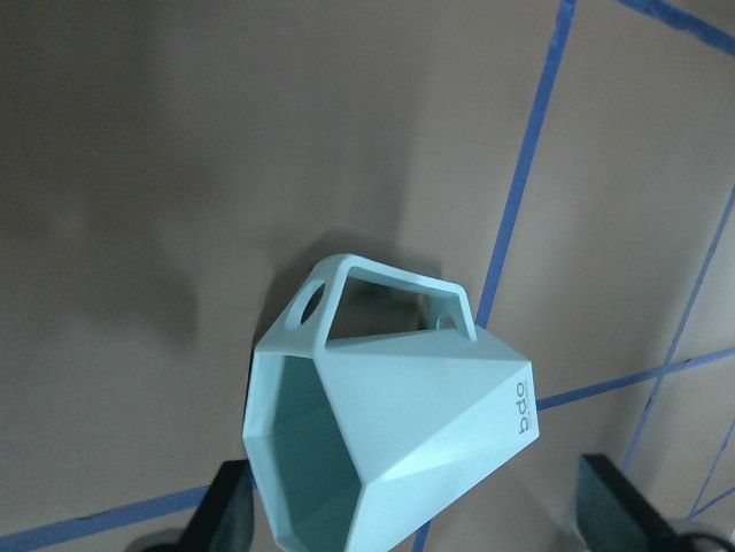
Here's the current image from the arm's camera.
sideways and vertical correction to aim the gripper at the cup at pixel 391,437? A rough figure will do.
Left by 6 mm and up by 5 mm.
What's the forward offset of the cup at pixel 391,437 from the fingertips along the tool axis? A rough figure will do.
11 mm.
